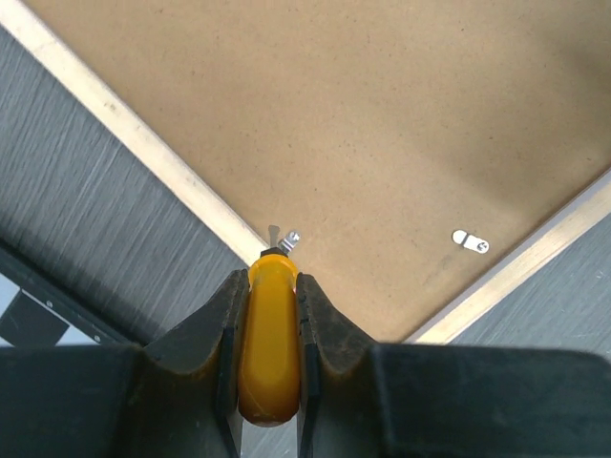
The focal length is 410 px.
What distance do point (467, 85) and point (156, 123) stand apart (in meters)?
0.17

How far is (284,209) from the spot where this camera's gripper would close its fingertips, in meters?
0.10

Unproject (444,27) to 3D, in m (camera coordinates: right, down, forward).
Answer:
(0.073, -0.107, 0.224)

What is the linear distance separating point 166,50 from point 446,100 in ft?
0.51

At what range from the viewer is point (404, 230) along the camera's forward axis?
9.73 inches

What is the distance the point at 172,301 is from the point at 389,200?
0.490ft

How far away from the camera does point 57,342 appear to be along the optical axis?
0.794ft

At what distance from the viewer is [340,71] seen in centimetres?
22.7

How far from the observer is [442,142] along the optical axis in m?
0.24

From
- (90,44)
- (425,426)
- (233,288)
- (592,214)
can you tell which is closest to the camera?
(425,426)

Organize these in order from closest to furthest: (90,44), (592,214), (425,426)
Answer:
1. (425,426)
2. (90,44)
3. (592,214)

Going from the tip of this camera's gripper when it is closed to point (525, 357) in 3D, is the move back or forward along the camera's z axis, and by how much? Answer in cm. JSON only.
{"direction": "back", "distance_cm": 11.4}

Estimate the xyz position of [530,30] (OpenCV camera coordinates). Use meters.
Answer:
(0.119, -0.106, 0.226)

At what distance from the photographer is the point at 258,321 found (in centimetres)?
11.0

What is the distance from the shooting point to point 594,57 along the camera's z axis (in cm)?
23.1

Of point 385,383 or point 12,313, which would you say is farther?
point 12,313

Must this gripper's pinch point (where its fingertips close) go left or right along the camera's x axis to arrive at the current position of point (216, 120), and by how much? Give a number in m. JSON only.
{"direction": "left", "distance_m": 0.037}

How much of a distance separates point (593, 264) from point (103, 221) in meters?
0.30

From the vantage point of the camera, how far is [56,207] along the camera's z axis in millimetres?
245

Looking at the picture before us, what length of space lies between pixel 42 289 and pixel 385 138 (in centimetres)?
21.9

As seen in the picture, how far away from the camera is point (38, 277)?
0.758 feet

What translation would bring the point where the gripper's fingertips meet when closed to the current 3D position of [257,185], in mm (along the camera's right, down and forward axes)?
(-15, -44, 90)

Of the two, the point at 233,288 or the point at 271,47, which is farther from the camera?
the point at 271,47

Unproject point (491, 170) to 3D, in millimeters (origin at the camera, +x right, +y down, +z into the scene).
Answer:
(105, -33, 241)

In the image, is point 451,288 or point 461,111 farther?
point 451,288

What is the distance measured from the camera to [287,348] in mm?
102
